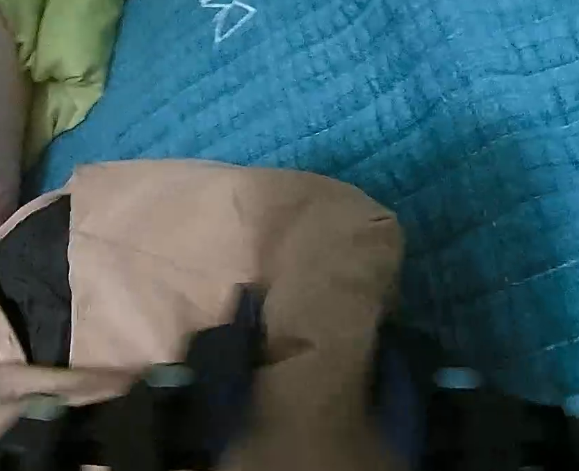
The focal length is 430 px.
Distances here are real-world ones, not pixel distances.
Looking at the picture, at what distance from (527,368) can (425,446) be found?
0.230 feet

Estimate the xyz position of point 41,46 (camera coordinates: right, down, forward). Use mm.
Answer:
(-187, -135, 260)

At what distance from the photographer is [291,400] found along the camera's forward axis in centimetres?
9.7

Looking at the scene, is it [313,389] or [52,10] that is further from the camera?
[52,10]

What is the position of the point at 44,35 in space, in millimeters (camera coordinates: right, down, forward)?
(-185, -144, 259)

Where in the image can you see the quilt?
(550,30)

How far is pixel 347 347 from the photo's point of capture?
0.345 feet

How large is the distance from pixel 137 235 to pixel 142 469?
125 millimetres

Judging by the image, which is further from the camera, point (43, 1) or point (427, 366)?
point (43, 1)

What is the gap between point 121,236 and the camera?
18.0 cm

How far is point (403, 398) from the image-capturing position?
82 millimetres

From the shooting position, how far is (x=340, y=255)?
0.397 feet

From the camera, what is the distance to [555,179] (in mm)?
120

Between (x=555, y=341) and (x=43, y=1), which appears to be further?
(x=43, y=1)

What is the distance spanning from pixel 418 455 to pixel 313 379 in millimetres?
35

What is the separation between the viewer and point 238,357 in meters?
0.093

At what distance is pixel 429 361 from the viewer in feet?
0.289

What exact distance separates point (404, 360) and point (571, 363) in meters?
0.068
